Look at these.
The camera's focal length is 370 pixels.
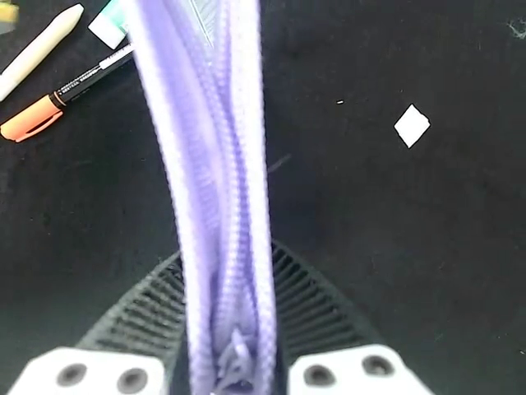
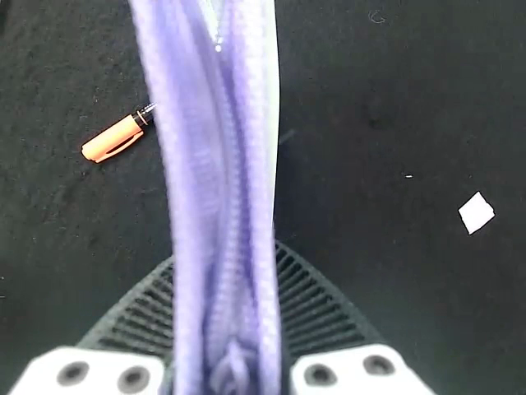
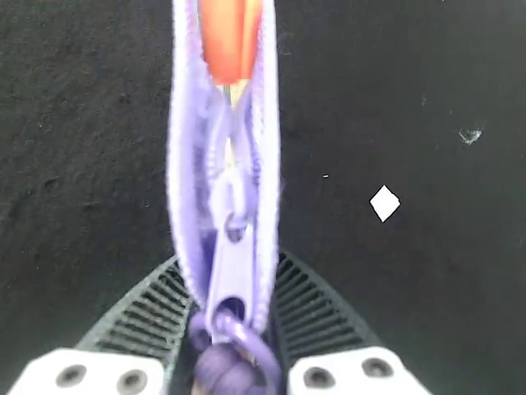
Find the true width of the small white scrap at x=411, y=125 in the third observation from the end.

~2.2 cm

